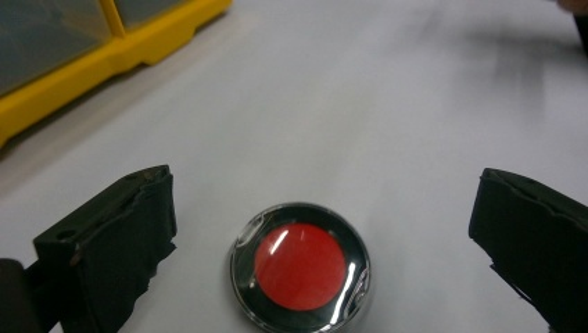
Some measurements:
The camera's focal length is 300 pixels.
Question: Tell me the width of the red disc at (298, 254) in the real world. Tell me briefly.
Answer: Best guess: 1.5 inches.

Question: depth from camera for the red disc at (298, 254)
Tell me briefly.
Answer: I'd say 5.3 inches.

